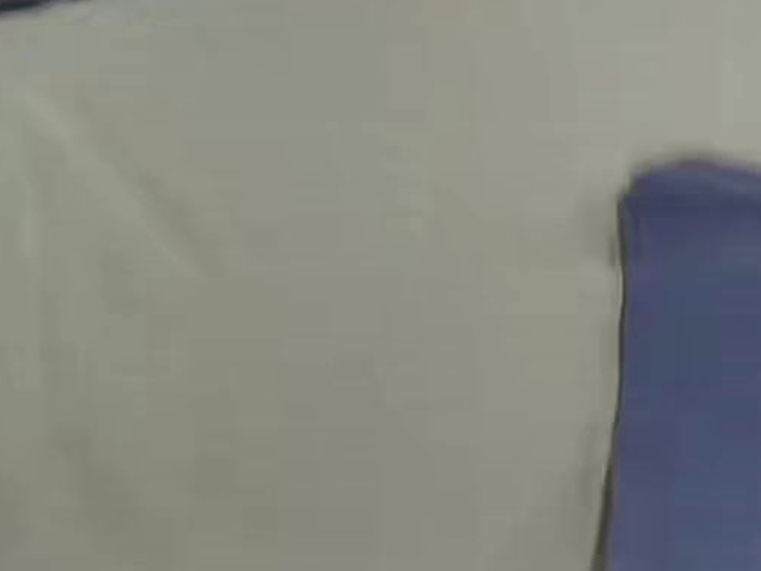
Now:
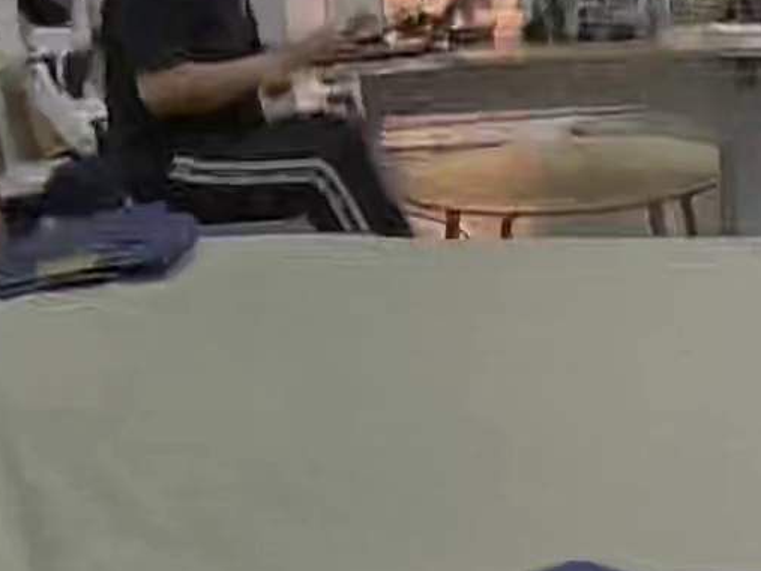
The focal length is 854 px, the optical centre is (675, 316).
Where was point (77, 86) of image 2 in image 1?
out of view
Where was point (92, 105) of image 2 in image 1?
out of view
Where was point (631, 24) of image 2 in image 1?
out of view
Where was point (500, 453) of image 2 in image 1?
[581, 85]
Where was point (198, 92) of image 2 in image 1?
out of view
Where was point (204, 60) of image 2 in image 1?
out of view
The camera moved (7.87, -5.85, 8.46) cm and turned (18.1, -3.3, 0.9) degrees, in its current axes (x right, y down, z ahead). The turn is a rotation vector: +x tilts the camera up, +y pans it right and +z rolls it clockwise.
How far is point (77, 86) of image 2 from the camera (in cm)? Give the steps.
In image 1: out of view, so can't triangulate
Depth by eye ≈ 303.8 cm
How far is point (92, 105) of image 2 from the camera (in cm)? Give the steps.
In image 1: out of view, so can't triangulate
Depth by eye ≈ 310.9 cm
